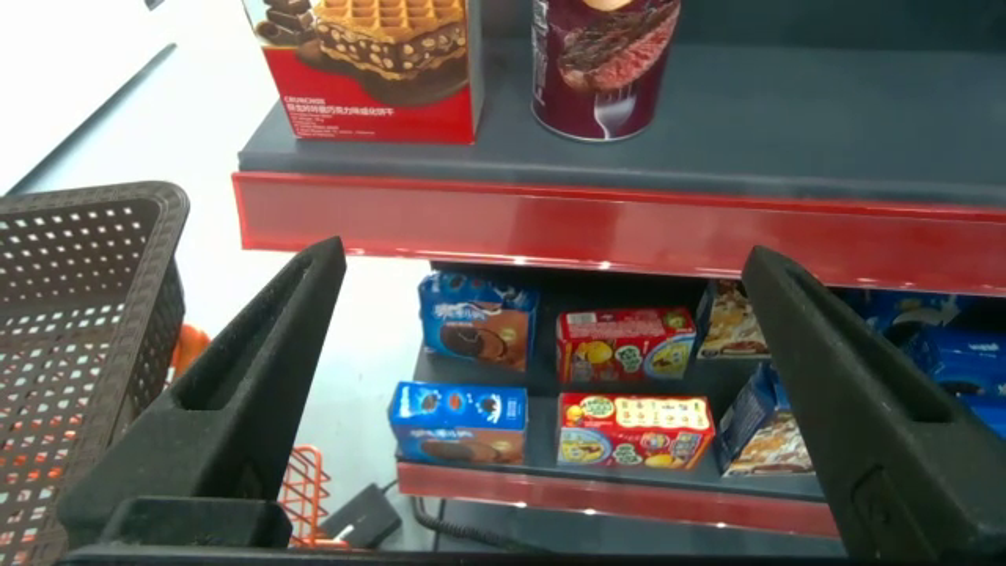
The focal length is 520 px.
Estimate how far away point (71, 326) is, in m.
0.35
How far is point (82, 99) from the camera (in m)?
1.91
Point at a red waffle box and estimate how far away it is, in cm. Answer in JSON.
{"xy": [374, 60], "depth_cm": 22.5}
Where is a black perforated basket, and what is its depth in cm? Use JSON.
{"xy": [91, 301], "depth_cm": 35.6}
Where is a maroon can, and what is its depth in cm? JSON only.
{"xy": [602, 38], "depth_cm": 21.6}
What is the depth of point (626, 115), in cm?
24.4
